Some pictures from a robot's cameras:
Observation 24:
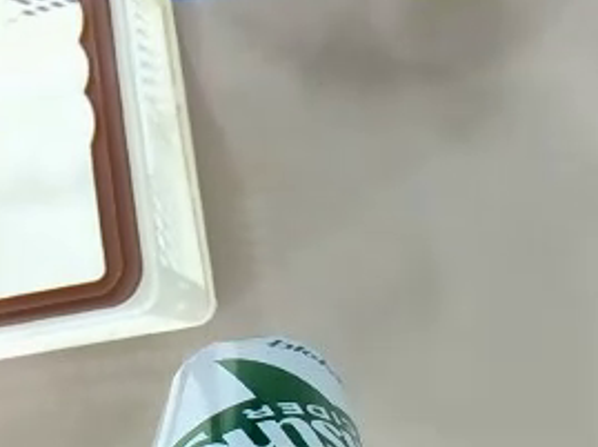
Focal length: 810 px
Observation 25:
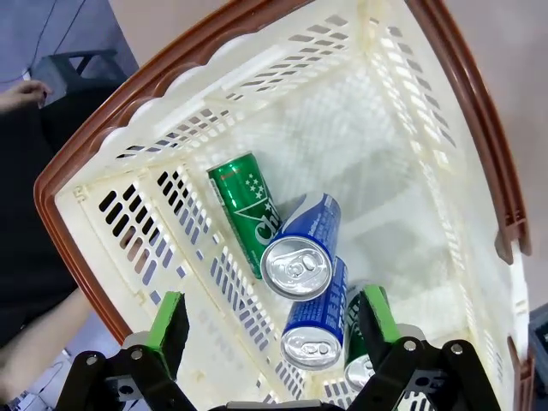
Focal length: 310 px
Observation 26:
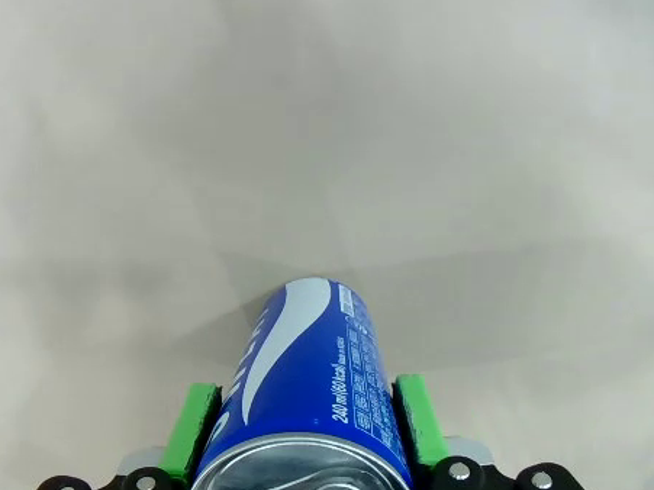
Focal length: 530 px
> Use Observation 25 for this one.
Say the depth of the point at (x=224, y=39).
About 11.4 centimetres.
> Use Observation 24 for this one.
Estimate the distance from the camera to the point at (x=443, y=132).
About 55.3 centimetres.
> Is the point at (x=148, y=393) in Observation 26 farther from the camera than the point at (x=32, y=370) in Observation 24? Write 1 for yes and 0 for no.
0
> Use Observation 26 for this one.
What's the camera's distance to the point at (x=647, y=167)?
About 22.5 centimetres.
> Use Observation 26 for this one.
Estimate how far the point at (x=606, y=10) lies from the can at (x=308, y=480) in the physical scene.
About 23.9 centimetres.
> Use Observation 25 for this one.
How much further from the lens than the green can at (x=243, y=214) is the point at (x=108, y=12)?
About 85.2 centimetres.
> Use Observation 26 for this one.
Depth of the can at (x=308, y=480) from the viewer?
About 10.0 centimetres.
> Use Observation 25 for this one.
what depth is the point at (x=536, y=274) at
About 29.3 centimetres.
